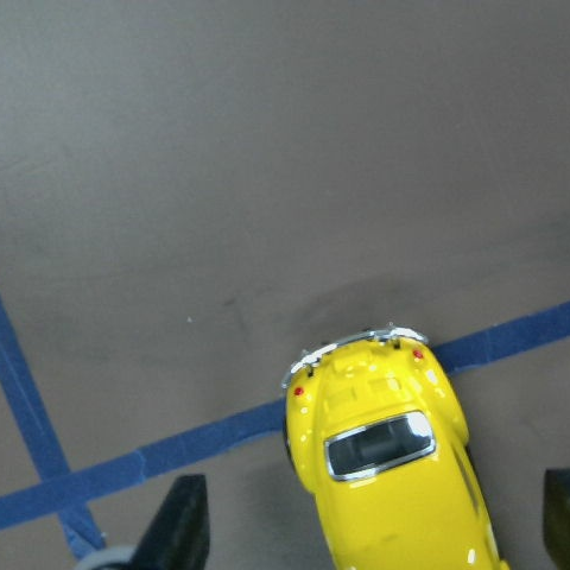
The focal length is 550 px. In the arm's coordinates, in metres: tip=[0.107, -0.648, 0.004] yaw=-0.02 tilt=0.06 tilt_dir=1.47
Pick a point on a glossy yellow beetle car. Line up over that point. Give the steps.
Glossy yellow beetle car: at (388, 487)
Where the gripper would land: (371, 483)
Offset right in the image: about 0.002 m
Offset up in the image: about 0.012 m
Image right, in the arm's axes = (cos(yaw), sin(yaw)) = (cos(-0.02), sin(-0.02)) = (1.000, -0.020)
Image up, in the arm's axes = (-sin(yaw), cos(yaw)) = (0.020, 1.000)
Move = offset right * image right + offset up * image up = 0.002 * (1.000, -0.020) + 0.012 * (0.020, 1.000) = (0.002, 0.012) m
New position = tip + move = (0.107, -0.648) + (0.002, 0.012) = (0.109, -0.636) m
Distance to move = sqrt(0.002^2 + 0.012^2) = 0.012 m
Lined up before the move (within 0.02 m)? 0.012 < 0.02, so yes
